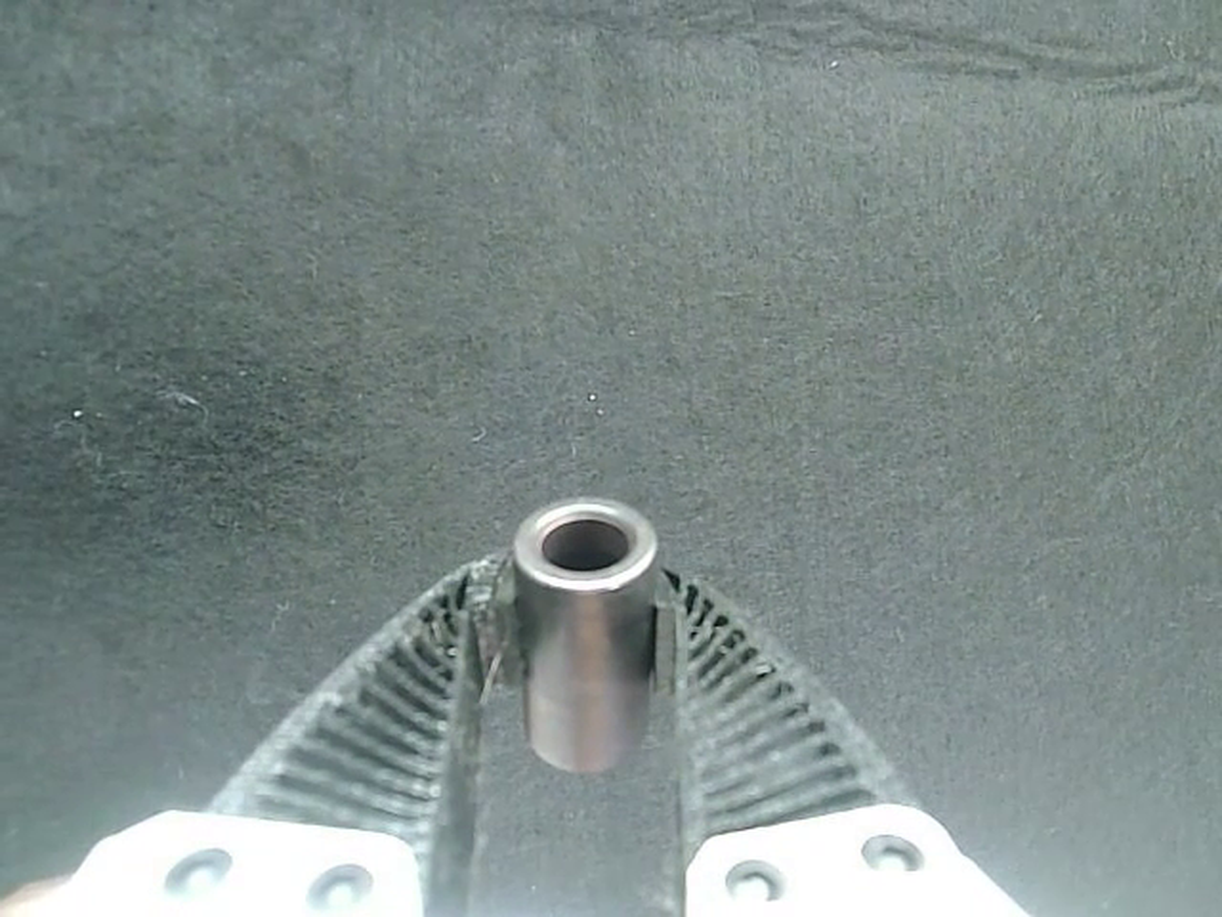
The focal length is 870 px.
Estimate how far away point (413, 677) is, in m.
0.101
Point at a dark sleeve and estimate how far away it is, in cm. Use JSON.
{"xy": [583, 669], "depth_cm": 11.9}
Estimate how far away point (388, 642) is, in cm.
10.6
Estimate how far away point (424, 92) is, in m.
0.221
